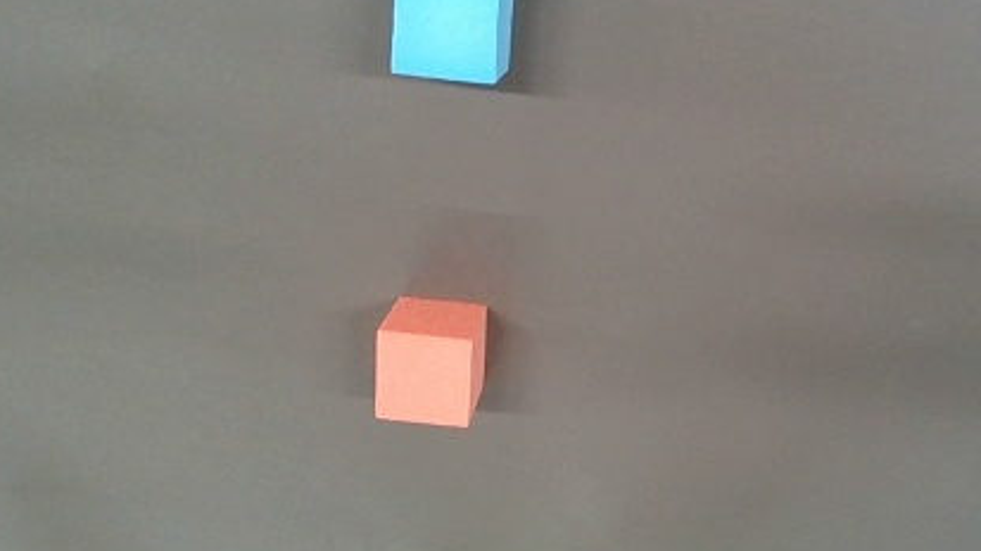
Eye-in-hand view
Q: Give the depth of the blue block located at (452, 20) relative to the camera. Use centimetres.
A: 50.6 centimetres
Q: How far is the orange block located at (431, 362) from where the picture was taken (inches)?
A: 22.9 inches
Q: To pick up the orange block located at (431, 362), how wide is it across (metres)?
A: 0.069 metres
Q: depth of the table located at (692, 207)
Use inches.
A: 23.8 inches
